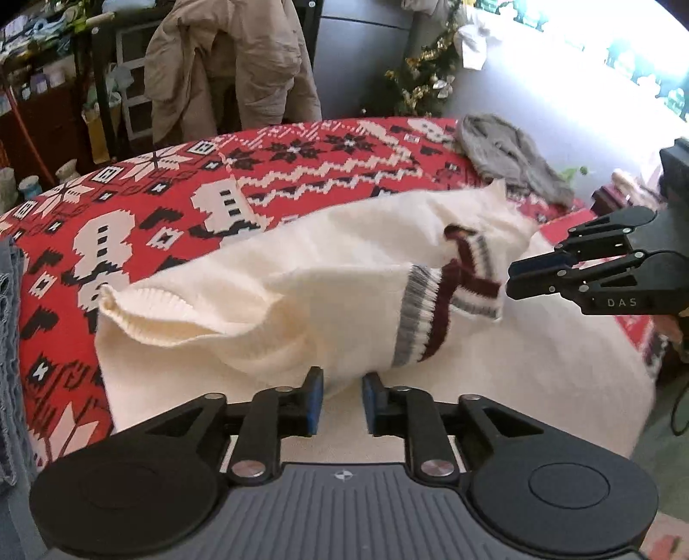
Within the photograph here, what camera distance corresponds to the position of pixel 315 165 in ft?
1.14

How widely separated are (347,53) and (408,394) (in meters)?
1.62

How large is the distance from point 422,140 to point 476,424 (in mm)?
471

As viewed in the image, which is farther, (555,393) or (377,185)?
(377,185)

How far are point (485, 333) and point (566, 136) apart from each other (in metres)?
1.15

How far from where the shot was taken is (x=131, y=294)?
160 mm

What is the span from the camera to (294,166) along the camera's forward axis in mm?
339

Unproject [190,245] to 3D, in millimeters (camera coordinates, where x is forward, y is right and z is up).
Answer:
(242, -128, 46)

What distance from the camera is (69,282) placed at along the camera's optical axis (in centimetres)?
19.5

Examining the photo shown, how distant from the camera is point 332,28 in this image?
1049 millimetres

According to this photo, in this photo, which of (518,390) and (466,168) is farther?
(466,168)

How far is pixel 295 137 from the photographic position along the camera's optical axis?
390 millimetres

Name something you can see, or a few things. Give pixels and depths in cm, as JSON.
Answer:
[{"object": "cream knit sweater", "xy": [345, 284], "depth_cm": 14.7}, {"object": "grey garment", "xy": [513, 160], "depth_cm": 41.0}, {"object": "beige coat", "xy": [224, 65], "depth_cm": 73.4}, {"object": "red patterned blanket", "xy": [302, 172], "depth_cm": 33.2}]

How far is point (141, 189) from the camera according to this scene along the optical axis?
278 mm

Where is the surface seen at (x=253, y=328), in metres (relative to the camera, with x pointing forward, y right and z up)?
(0.158, -0.046, -0.014)

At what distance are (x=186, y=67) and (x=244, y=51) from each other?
19.1 centimetres

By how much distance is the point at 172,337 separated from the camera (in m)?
0.16

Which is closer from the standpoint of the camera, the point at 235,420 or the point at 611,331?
the point at 235,420
